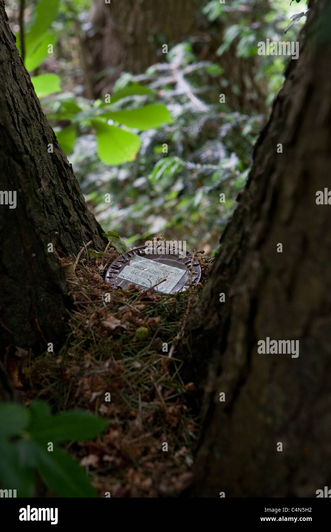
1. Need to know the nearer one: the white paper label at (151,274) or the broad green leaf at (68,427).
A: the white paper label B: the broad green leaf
B
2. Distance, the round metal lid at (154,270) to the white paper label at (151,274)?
13 mm
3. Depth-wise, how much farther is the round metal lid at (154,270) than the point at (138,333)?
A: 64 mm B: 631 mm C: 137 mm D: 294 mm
C
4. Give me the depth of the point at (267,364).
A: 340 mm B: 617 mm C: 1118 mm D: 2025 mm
B
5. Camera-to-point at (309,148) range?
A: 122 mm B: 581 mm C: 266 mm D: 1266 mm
B
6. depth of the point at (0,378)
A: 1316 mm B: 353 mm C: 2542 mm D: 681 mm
D
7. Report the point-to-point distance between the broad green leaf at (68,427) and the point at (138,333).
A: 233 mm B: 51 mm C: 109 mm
A
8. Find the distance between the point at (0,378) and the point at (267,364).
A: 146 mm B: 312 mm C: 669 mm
B
